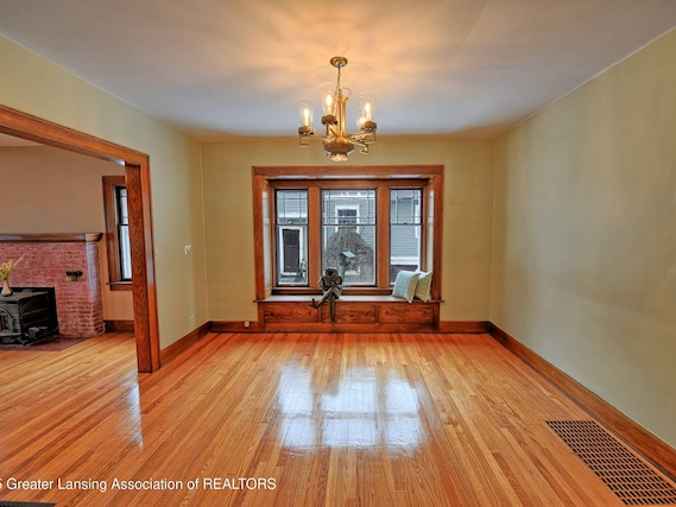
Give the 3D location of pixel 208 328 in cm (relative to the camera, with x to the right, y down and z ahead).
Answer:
(-179, 104, 459)

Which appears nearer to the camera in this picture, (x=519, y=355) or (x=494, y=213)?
(x=519, y=355)

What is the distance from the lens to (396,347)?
3.98 metres

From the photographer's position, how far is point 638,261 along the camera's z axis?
83.1 inches

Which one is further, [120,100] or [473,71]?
[120,100]

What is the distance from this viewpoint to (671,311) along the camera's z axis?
74.7 inches

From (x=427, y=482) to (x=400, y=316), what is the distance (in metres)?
2.71

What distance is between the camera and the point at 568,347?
2.82 m

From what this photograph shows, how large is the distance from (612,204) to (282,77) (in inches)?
104

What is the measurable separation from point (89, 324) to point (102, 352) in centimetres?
85

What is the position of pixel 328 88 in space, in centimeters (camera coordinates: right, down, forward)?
(-7, -134, 265)

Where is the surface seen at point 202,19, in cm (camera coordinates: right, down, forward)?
(-74, -129, 183)

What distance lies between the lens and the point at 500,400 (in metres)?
2.71

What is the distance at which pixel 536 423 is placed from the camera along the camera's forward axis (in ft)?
7.82

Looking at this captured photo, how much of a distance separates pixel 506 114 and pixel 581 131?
0.85 m

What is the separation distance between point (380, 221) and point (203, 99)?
275 centimetres

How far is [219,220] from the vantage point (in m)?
4.50

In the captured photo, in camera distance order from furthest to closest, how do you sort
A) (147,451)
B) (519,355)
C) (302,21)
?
(519,355), (147,451), (302,21)

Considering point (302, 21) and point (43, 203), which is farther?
point (43, 203)

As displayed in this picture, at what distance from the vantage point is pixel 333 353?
381cm

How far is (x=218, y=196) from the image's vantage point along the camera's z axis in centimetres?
448

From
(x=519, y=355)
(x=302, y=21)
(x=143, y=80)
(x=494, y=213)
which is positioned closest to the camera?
(x=302, y=21)

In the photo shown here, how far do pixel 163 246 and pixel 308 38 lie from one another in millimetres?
2717
